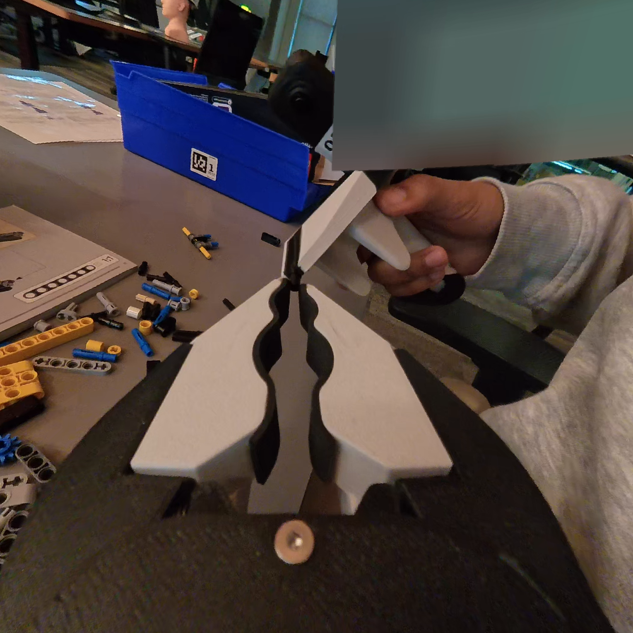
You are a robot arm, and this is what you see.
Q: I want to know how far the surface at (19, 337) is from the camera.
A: 0.192 m.
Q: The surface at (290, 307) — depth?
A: 0.124 m.
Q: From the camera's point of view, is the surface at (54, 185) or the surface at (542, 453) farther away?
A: The surface at (54, 185).
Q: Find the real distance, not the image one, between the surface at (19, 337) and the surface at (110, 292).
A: 0.066 m.
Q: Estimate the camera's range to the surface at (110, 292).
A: 0.245 m.
